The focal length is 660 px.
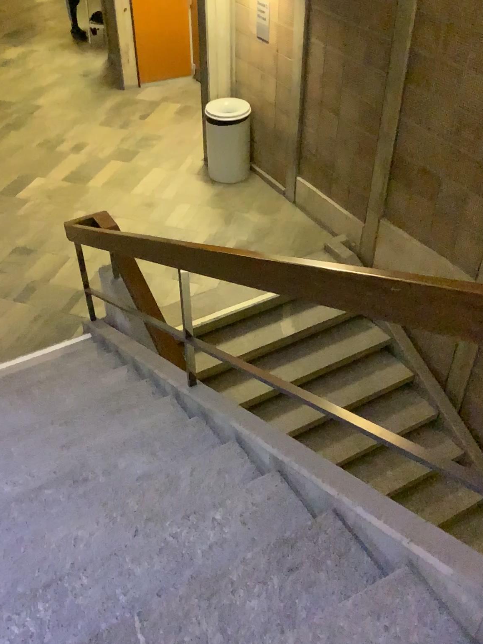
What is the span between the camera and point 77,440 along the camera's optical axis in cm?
320

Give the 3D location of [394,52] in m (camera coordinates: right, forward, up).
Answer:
(1.07, 4.70, 1.90)

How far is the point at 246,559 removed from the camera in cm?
209

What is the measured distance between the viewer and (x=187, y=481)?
260cm

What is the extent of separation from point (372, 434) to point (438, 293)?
576 millimetres

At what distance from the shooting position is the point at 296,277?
1.89 meters

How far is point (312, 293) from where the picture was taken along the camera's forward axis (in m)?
1.82

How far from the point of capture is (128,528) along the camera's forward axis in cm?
239

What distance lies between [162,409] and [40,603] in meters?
1.33

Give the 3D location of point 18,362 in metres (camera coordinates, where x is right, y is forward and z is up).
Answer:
(-1.58, 4.68, -0.29)

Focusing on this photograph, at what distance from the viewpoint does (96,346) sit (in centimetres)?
462

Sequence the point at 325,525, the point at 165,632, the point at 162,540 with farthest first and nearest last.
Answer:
the point at 162,540, the point at 325,525, the point at 165,632

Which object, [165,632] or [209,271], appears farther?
[209,271]

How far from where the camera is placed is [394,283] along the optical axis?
1.53 m

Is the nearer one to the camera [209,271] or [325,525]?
[325,525]

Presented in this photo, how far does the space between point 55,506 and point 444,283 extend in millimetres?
1884

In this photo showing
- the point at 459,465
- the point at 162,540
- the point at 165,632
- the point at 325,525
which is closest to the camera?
the point at 459,465

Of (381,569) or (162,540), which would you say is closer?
(381,569)

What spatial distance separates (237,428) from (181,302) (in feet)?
1.96

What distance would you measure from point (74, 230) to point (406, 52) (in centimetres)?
260

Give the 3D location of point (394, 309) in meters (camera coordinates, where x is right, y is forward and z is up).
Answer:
(0.35, 1.54, 0.03)

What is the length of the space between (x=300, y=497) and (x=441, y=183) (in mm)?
3187

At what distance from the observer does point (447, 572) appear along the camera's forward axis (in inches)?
66.4
